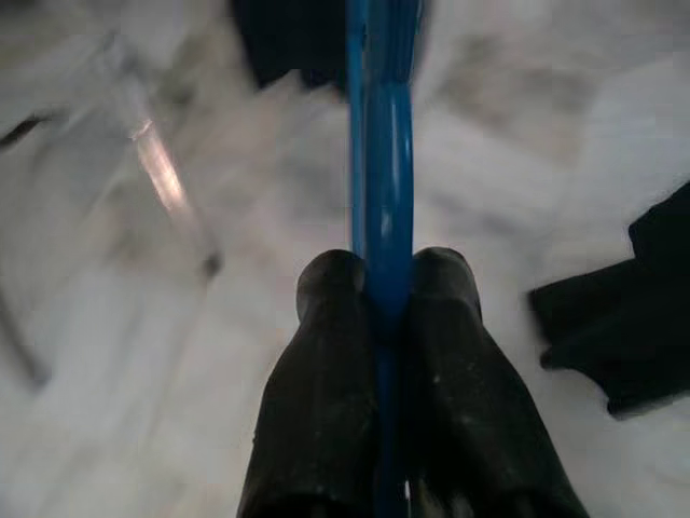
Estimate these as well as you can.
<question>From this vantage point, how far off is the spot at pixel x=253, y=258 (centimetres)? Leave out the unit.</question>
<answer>78.5</answer>
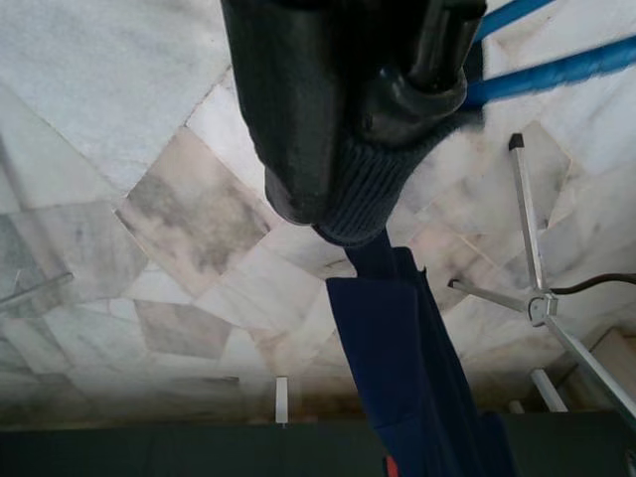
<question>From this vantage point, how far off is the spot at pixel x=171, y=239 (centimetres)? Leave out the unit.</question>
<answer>98.4</answer>
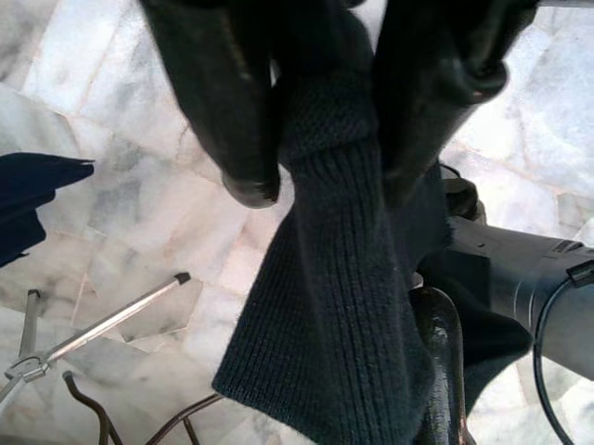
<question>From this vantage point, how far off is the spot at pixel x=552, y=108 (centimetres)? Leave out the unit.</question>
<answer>74.0</answer>
